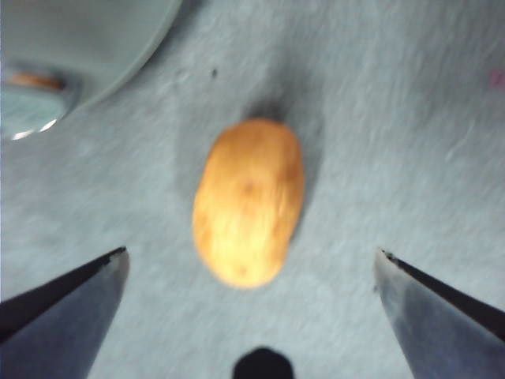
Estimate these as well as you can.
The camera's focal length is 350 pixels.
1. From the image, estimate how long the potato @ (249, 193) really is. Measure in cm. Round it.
~9 centimeters.
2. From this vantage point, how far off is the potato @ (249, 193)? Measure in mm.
~179 millimeters.
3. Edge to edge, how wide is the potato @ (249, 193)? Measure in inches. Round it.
~2 inches.
